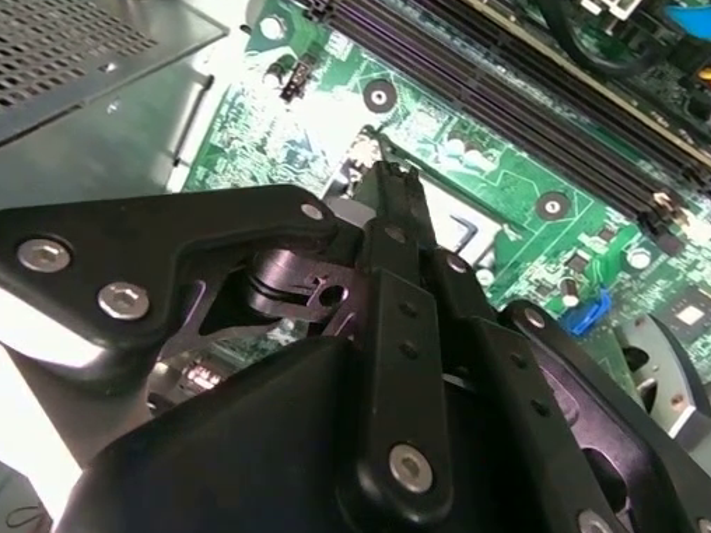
Input: In this picture, how far from the camera is point (567, 34)?
1) 27.7 cm 2) 7.3 cm 3) 54.0 cm 4) 14.3 cm
Output: 4
Input: In this picture, how far from the camera is point (384, 300)?
1) 9.3 cm 2) 20.2 cm 3) 43.7 cm
Output: 1
Input: In this picture, how far from the camera is point (575, 164)?
1) 9.0 cm 2) 4.3 cm 3) 2.0 cm 4) 18.9 cm
Output: 4
